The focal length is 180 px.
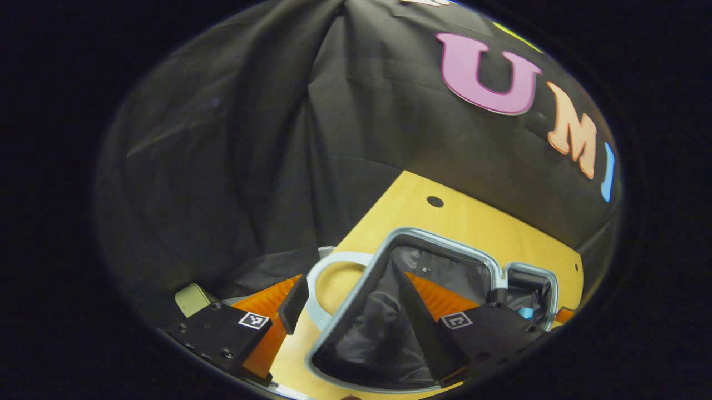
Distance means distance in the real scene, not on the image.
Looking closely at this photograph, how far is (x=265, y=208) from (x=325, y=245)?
0.45 meters

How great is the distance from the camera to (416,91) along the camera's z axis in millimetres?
405

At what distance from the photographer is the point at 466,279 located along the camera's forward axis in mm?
224

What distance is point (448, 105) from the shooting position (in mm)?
386

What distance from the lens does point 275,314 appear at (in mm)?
73

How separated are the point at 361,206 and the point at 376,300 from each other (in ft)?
1.85

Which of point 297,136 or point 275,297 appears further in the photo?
point 297,136

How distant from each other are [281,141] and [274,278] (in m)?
0.69

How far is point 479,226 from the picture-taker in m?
0.41

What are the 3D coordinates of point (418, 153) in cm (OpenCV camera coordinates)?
(20.5, -18.8, 54.1)

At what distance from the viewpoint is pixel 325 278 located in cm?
24.7

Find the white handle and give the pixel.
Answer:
(312, 290)

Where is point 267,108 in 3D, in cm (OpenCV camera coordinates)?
(-24.4, -30.0, 38.0)

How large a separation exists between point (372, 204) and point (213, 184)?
1.936 ft

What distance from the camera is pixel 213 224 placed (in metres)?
0.42

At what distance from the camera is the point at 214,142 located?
12.29 inches

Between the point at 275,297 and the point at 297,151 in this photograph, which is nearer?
the point at 275,297

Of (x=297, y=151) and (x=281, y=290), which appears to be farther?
(x=297, y=151)
